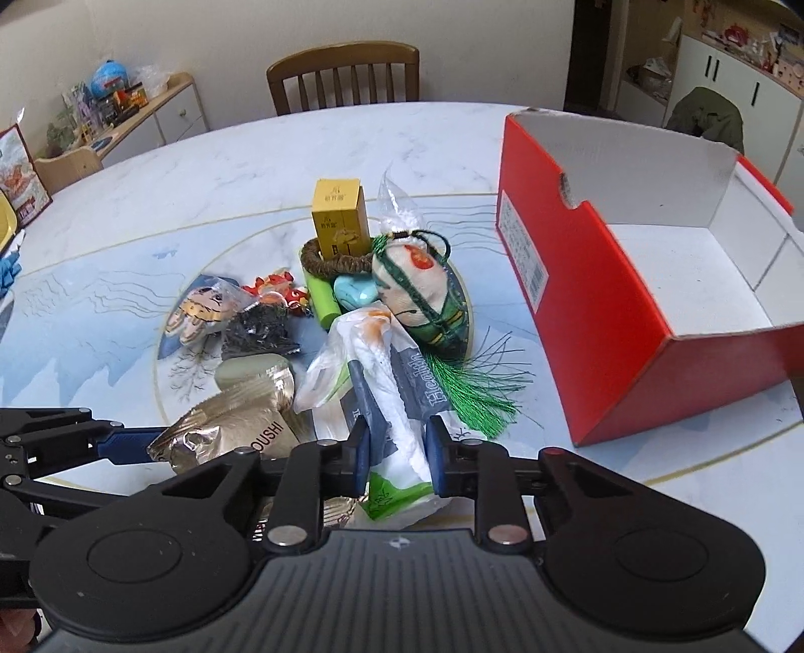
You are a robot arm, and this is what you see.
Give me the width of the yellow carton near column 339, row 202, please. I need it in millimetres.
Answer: Around 35 millimetres, I'd say.
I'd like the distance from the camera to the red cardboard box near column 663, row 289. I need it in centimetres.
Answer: Estimated at 26.6 centimetres.
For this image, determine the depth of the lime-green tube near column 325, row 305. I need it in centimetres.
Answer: Approximately 25.4 centimetres.
